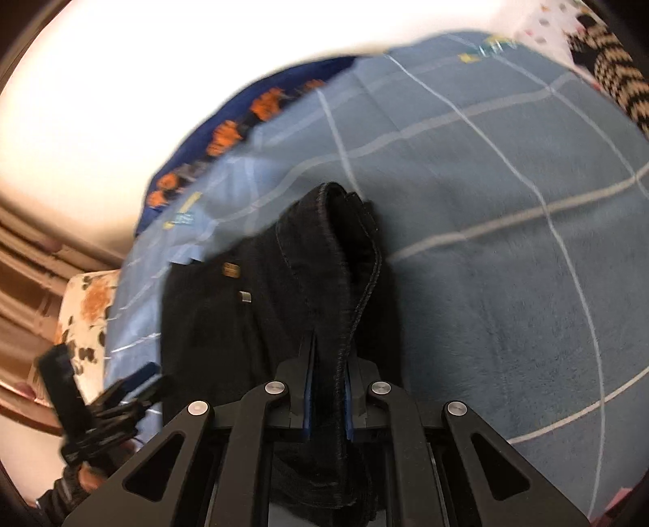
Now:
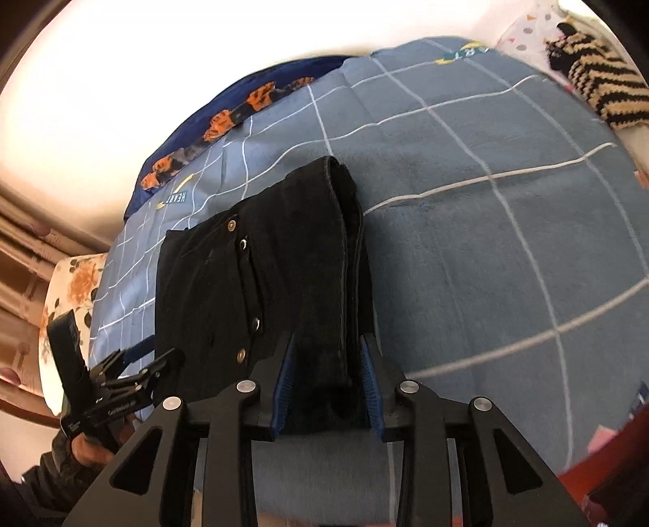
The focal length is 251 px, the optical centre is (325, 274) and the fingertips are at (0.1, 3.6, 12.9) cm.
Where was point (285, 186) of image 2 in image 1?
[279, 228]
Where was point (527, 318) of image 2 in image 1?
[577, 390]
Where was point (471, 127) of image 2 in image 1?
[514, 140]
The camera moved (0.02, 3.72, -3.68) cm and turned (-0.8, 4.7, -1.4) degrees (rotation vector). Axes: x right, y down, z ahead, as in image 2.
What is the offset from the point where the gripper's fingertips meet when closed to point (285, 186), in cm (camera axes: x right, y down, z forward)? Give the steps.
In image 1: (279, 228)
Lens distortion: too large to triangulate
Depth by eye ≈ 17.9 cm
Right of the camera ≈ -3.0 cm
Down from the camera ≈ -6.6 cm
Offset = (right, down, depth) − fingertips = (-3.0, -6.6, 17.9) − (0.1, 3.6, 12.9) = (-3.1, -10.2, 5.0) cm
Is that point where the fingertips would close? no
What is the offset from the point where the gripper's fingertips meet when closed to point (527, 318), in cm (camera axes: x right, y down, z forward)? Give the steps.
In image 1: (577, 390)
Lens distortion: too large to triangulate
Depth by eye ≈ 11.9 cm
Right of the camera ≈ 12.8 cm
Down from the camera ≈ 2.8 cm
Offset = (right, down, depth) − fingertips = (12.8, 2.8, 11.9) − (0.1, 3.6, 12.9) = (12.7, -0.8, -1.0) cm
Is that point where the fingertips would close? no
